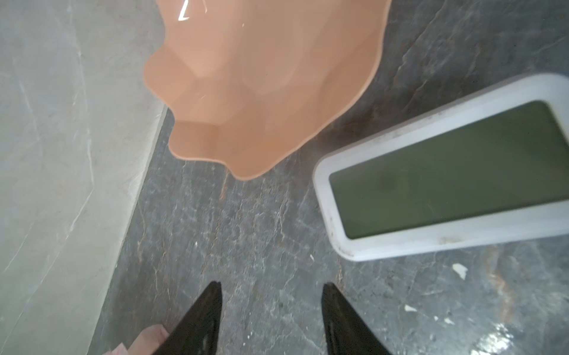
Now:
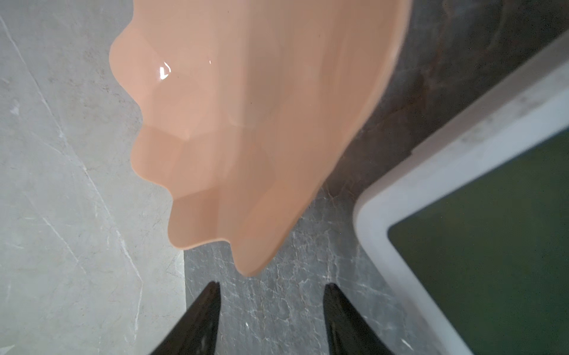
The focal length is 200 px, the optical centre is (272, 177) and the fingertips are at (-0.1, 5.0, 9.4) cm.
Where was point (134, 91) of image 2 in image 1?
[167, 11]
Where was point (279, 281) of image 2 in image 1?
[239, 212]
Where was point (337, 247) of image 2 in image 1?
[291, 194]
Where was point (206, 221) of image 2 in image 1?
[206, 145]
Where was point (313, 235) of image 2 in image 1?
[278, 183]
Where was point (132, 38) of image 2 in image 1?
out of view
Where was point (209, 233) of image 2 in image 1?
[208, 154]
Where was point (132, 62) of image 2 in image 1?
out of view
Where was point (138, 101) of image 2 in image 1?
[167, 20]
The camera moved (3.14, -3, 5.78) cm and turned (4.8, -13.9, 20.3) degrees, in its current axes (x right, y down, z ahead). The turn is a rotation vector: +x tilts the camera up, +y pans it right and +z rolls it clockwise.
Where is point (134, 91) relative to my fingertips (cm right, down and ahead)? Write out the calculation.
Same point in image 1: (167, 11)
Lens distortion: small
Without the rotation = (167, 11) rotated by (-4.8, 13.9, -20.3) degrees = (187, 84)
Parallax in x = 187 - 134 = 53 px
Pixels from centre = 187 - 272 = -85 px
Depth = (focal length * move right - pixels from centre * move ahead) / parallax = (200 * 3.14 - (-85) * 5.78) / 53 = (628 - (-491.3)) / 53 = 1119.3 / 53 = 21.1 cm
Right of the camera ≈ -14.5 cm
Down from the camera ≈ -8.6 cm
From the fingertips = (right, down, depth) - fingertips = (-14.5, -8.6, 21.1) - (-0.1, 5.0, 9.4) = (-14.4, -13.6, 11.7) cm
Would the fingertips close on that exact spot? no
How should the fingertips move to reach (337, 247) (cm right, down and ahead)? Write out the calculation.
Same point in image 1: (291, 194)
Lens distortion: small
Without the rotation = (291, 194) rotated by (-4.8, 13.9, -20.3) degrees = (350, 195)
Parallax in y = 195 - 247 = -52 px
Pixels from centre = 195 - 177 = 18 px
Depth = (focal length * move down - pixels from centre * move ahead) / parallax = (200 * (-3) - 18 * 5.78) / (-52) = (-600 - 104.04) / (-52) = -704.04 / (-52) = 13.5 cm
Right of the camera ≈ 4.4 cm
Down from the camera ≈ 4.5 cm
From the fingertips = (right, down, depth) - fingertips = (4.4, 4.5, 13.5) - (-0.1, 5.0, 9.4) = (4.5, -0.5, 4.1) cm
Would the fingertips close on that exact spot? no
